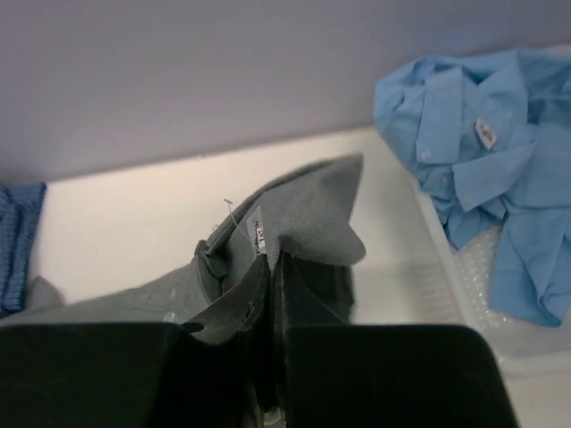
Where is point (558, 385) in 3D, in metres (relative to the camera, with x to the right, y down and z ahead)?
(0.292, 0.183, 0.377)

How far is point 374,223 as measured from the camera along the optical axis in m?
0.48

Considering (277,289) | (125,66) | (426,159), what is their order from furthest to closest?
1. (125,66)
2. (426,159)
3. (277,289)

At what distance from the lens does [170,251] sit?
1.672 ft

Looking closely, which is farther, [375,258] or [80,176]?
[80,176]

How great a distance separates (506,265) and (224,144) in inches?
16.58

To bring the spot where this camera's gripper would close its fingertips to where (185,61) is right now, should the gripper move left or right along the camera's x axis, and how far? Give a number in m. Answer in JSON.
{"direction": "left", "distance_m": 0.113}

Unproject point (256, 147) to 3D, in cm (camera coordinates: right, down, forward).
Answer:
(-4.9, -11.0, 56.5)

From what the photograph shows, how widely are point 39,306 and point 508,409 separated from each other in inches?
23.64

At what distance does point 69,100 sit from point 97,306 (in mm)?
274

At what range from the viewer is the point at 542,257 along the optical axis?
40.7 cm

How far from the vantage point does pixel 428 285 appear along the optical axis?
17.27 inches

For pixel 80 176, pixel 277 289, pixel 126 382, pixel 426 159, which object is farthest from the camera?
pixel 80 176

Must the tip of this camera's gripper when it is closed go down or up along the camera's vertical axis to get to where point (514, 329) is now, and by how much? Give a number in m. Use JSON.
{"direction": "down", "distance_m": 0.110}

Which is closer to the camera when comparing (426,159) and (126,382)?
(126,382)

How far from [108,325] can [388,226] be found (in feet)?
1.55

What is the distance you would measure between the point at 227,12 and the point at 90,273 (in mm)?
400

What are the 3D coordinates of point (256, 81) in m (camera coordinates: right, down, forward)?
(-0.039, -0.170, 0.442)

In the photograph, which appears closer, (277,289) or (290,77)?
(277,289)

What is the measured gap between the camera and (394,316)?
42.9 cm

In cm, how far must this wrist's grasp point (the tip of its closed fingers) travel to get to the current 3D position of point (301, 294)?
5.2

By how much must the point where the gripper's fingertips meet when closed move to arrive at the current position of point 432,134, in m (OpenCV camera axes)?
(0.148, -0.100, 0.196)

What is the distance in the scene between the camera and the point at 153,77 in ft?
1.39

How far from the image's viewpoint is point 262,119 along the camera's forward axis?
506 millimetres

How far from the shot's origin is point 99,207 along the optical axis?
56.2 centimetres

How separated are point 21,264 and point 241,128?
14.78 inches

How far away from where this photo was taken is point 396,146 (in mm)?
376
